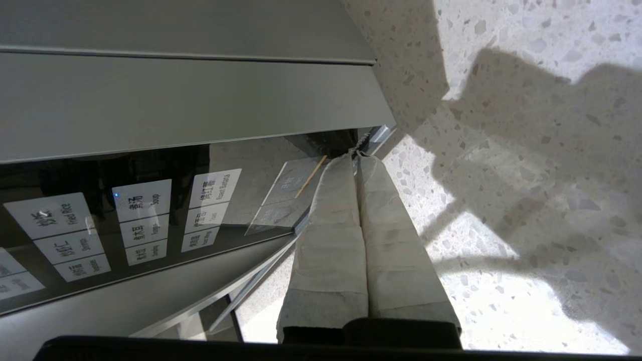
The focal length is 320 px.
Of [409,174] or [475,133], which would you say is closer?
[475,133]

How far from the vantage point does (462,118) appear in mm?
140

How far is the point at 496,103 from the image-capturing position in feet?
0.421

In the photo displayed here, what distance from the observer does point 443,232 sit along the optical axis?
0.523 feet

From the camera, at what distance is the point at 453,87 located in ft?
0.457

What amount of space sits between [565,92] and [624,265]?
2.39 inches

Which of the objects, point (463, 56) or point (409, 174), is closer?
point (463, 56)

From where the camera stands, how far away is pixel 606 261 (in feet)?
0.357

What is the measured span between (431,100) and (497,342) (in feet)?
0.387

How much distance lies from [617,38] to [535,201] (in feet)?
0.190

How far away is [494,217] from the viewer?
13.7cm

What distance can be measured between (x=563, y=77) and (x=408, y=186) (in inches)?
3.22

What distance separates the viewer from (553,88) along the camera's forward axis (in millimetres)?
112

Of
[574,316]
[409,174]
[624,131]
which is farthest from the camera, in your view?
[409,174]

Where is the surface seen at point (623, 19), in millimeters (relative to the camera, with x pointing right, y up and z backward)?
(90, 49, -95)

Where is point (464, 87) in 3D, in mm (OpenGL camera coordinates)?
(60, 40, -136)

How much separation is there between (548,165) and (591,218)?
0.073ft

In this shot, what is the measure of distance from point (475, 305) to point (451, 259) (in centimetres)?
2.3

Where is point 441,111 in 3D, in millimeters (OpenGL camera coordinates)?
(54, 32, -146)

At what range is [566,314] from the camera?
122 millimetres

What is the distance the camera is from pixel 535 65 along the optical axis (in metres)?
0.116

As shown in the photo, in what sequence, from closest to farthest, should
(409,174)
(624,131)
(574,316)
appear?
(624,131), (574,316), (409,174)
